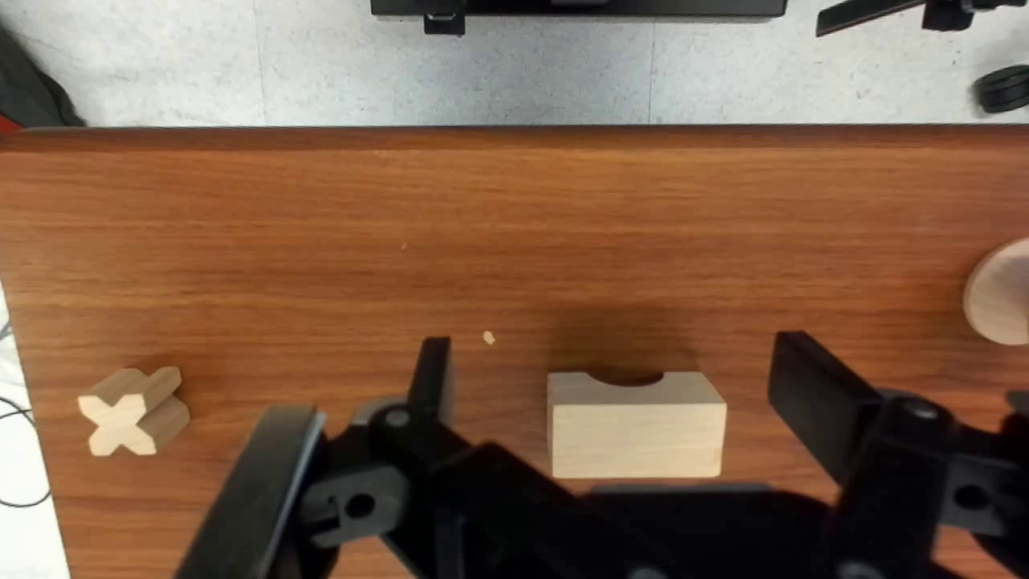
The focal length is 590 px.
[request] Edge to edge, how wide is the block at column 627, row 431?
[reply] 3.1 cm
